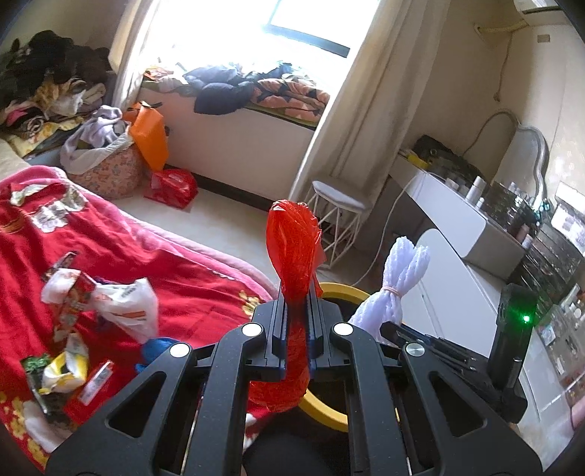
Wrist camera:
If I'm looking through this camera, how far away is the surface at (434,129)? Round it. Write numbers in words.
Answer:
One hundred sixteen centimetres.
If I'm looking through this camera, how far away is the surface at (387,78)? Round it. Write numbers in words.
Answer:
Ninety-nine centimetres.
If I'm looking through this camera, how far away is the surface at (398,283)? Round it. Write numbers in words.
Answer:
Twenty-four centimetres.
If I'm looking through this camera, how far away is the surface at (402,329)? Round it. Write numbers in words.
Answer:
Twenty centimetres.
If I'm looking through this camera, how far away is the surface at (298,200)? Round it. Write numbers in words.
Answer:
One hundred twenty-eight centimetres.
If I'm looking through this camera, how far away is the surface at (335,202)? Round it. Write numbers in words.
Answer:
One hundred eight centimetres.
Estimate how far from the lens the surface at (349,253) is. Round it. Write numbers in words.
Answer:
One hundred fifty-four centimetres.
